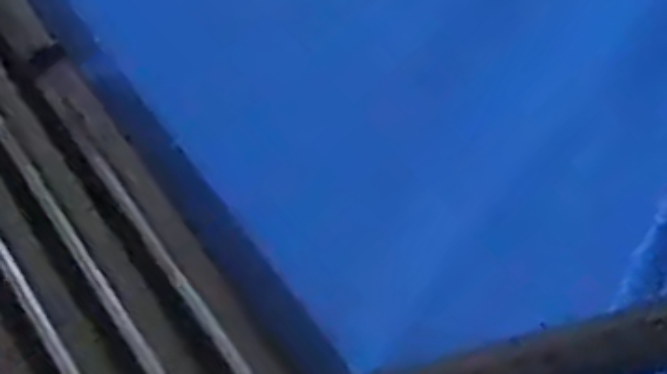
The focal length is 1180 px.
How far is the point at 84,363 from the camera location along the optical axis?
42.7cm

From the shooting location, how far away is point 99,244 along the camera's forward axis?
0.465 metres

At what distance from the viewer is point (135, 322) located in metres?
0.438

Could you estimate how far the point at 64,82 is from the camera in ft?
1.710

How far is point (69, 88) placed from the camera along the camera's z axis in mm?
519

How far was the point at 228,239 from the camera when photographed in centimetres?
47.6

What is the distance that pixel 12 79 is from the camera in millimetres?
525

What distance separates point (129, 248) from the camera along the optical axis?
46.2cm

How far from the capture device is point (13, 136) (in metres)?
0.506
